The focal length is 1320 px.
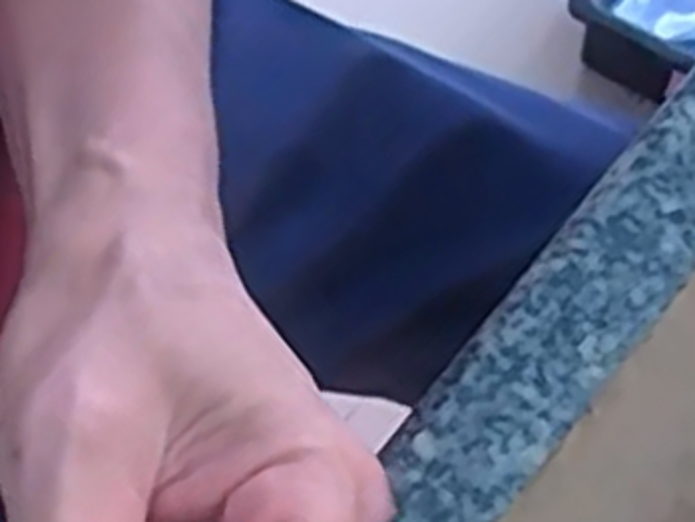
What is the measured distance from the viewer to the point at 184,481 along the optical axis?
212mm

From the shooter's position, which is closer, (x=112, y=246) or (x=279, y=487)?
(x=279, y=487)

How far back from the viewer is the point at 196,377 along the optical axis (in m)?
0.215

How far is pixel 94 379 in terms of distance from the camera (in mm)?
209

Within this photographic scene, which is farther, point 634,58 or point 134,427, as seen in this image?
point 634,58

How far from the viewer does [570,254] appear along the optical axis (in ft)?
1.003

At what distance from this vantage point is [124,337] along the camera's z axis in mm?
216

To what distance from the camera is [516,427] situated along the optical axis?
28.7 cm

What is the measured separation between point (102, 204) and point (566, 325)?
4.34 inches

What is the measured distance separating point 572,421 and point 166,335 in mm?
107

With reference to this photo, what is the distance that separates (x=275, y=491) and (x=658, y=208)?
0.145 m

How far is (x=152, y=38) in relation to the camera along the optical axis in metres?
0.289

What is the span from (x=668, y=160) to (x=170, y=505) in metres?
0.161

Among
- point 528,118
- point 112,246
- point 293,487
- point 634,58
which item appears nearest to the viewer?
point 293,487

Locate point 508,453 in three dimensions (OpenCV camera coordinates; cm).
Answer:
(3.5, 4.2, 28.4)

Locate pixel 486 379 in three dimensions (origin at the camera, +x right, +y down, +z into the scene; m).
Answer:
(0.031, 0.026, 0.292)

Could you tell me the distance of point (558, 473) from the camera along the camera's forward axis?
0.913 feet

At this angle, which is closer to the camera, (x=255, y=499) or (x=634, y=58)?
(x=255, y=499)

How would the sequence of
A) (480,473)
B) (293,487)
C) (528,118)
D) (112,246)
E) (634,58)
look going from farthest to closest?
(634,58) > (528,118) > (480,473) > (112,246) > (293,487)

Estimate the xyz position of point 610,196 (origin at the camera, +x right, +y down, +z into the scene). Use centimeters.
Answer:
(6.2, -1.5, 31.2)

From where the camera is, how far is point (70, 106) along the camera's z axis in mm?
276
